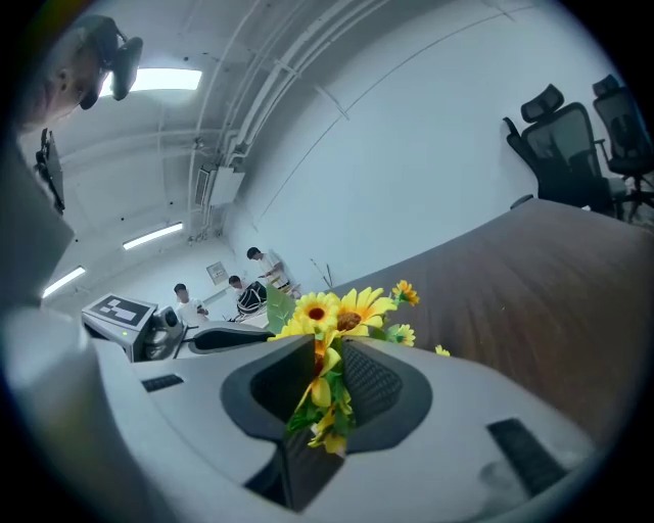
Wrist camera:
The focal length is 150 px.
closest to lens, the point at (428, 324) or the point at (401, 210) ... the point at (428, 324)
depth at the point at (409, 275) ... 43 centimeters
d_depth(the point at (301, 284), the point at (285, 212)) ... 51 centimeters
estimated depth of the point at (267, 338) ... 16 centimeters
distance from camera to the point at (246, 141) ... 156 centimeters
